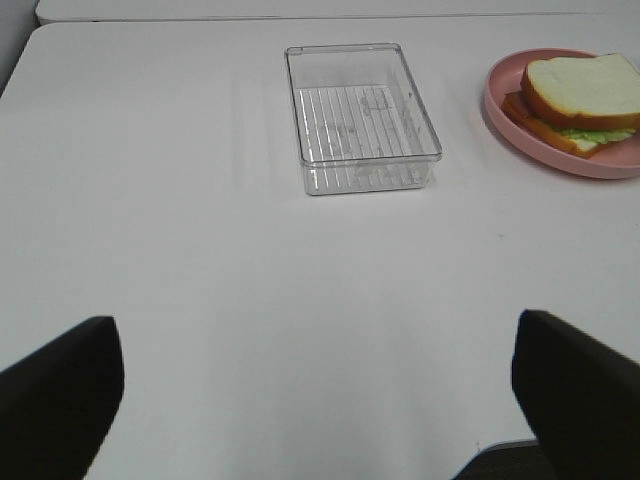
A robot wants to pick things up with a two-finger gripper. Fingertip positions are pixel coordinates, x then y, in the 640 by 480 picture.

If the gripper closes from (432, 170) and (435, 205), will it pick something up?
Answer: No

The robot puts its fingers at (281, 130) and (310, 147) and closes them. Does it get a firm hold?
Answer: No

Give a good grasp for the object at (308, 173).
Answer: [[383, 91], [420, 86]]

